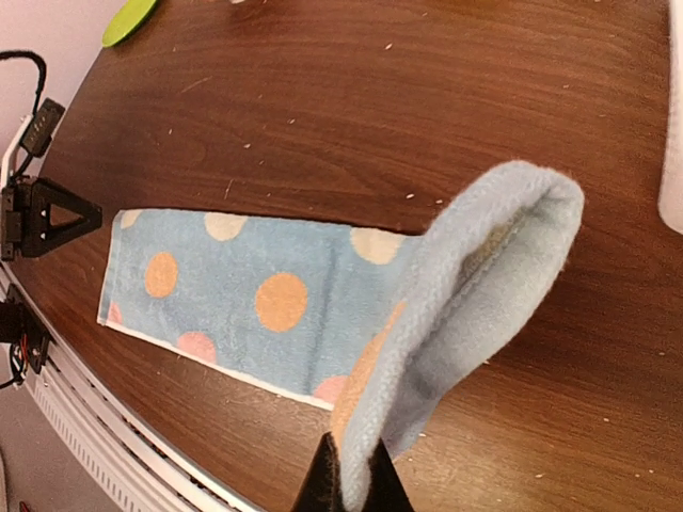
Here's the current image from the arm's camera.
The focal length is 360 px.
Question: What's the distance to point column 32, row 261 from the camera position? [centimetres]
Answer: 42.8

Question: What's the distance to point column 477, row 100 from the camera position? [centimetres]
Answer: 25.6

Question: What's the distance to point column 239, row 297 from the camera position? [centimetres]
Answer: 27.9

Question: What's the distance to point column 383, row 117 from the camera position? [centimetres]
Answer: 27.8

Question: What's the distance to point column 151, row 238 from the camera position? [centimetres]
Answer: 32.5

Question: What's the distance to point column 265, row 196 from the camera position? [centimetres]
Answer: 29.7

